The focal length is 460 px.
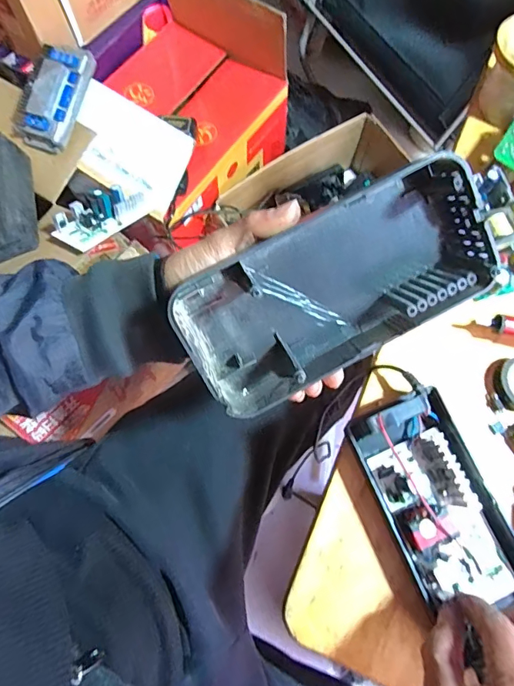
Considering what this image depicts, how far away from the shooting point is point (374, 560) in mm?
365

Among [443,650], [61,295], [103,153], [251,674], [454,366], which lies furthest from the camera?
[103,153]

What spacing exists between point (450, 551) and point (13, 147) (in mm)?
813

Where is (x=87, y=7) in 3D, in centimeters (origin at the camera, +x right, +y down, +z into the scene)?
(-29.6, -58.8, 77.2)

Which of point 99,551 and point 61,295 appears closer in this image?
point 61,295

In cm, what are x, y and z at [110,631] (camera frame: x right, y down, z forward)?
(-11.8, 23.2, 39.3)

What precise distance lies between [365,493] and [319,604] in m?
0.09

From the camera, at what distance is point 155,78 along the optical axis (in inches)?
33.75

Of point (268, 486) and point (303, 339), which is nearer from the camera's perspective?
point (303, 339)

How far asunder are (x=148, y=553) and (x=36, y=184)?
615 millimetres

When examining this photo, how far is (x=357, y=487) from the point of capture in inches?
15.06

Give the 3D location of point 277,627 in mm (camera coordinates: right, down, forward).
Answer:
(37, 482, 812)

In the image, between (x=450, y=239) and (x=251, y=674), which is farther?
(x=251, y=674)

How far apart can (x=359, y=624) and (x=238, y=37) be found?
2.912ft

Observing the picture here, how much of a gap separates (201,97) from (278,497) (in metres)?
0.78

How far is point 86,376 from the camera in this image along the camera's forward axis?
35.5 centimetres

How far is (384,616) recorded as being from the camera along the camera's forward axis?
1.169 ft

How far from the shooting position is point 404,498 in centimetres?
36.4

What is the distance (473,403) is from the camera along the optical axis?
399 mm

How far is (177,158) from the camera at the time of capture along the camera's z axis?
29.08 inches

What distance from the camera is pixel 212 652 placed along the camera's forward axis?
45.4cm

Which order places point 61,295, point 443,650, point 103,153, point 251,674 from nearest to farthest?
1. point 443,650
2. point 61,295
3. point 251,674
4. point 103,153

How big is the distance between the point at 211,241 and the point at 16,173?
57.1 centimetres
